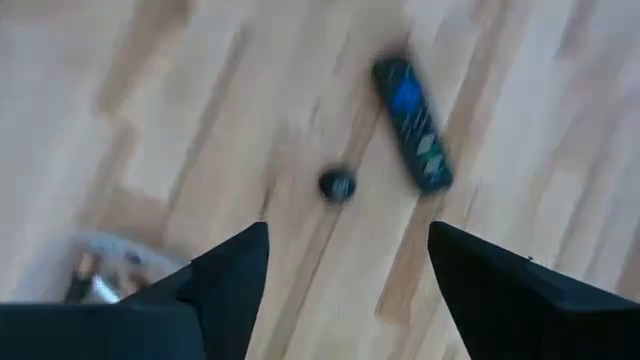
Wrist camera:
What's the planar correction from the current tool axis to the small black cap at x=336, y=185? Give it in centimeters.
You'd move 0.2 cm right and 4.7 cm down.
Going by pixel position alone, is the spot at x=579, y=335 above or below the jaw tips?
The spot at x=579, y=335 appears below the jaw tips in the picture.
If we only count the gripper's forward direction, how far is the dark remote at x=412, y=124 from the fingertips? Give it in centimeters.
Around 20.6 cm to go.
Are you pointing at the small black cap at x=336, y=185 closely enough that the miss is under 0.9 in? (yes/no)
No
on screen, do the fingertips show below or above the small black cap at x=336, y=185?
The fingertips appear below the small black cap at x=336, y=185 in the photo.
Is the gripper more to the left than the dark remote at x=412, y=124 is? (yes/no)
Yes
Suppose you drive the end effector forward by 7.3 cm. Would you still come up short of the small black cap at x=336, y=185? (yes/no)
Yes
